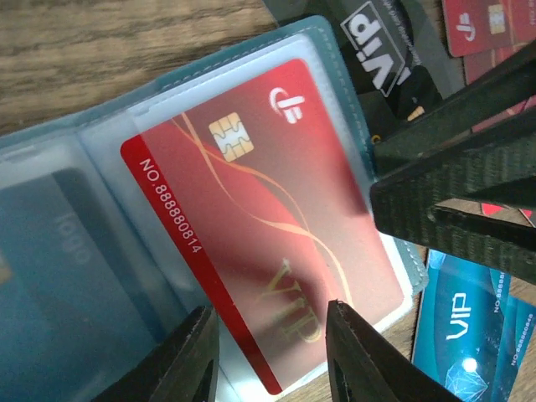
1. Which side of the image, right or left, is farther from the blue credit card at pixel (475, 328)?
left
2. Would the black card at pixel (400, 67) be in the half of this photo touching the neighbouring image if the neighbour went on the right?
yes
